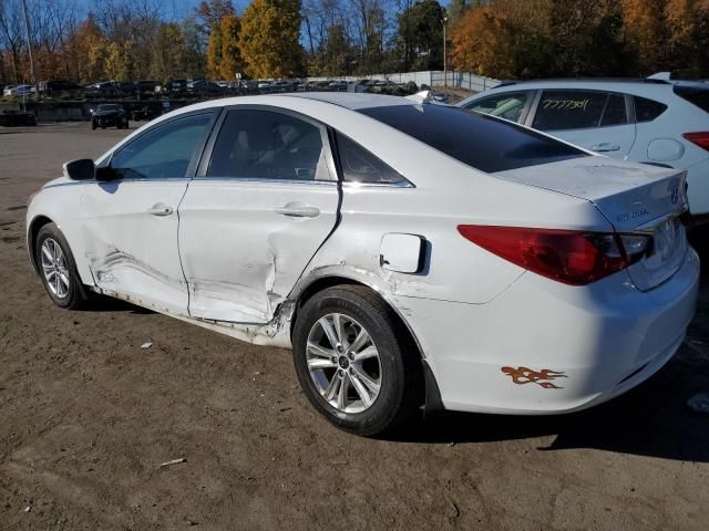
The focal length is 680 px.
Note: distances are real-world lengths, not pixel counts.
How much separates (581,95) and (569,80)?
0.39 metres

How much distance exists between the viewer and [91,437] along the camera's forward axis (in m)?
3.37

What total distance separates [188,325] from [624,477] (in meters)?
3.10

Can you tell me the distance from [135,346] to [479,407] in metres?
2.56

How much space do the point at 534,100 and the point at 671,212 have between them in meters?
3.97

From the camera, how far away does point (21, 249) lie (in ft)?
24.7

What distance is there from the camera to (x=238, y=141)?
3.93m

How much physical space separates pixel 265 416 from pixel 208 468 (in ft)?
1.75

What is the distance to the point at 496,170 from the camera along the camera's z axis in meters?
3.07

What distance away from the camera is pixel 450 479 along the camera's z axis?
116 inches

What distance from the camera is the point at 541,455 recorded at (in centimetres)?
313

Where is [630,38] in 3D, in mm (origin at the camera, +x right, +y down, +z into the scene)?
(26129, -21521, 64062)

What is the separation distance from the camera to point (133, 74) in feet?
262

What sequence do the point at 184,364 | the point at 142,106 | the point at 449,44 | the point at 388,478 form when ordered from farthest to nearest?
the point at 449,44, the point at 142,106, the point at 184,364, the point at 388,478

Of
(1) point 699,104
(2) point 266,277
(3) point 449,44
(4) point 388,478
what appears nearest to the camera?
(4) point 388,478

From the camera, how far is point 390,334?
9.75 feet

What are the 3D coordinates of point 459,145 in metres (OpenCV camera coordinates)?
(0.52, -0.59, 3.33)

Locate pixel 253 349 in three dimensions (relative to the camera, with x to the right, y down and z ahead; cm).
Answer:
(-67, 55, 446)

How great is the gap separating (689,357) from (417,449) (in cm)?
203

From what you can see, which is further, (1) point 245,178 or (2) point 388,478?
(1) point 245,178

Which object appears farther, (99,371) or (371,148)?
(99,371)

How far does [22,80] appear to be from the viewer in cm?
7456

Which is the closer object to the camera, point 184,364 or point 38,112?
point 184,364
